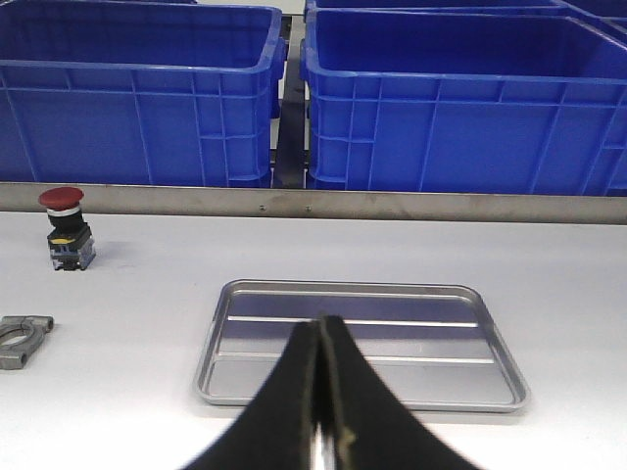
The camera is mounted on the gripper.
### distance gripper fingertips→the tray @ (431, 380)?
approximately 26.9 centimetres

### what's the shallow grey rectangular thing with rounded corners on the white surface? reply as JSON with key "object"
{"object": "tray"}

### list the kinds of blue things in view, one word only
bins

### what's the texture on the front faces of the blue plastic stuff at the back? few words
grid of raised ribs

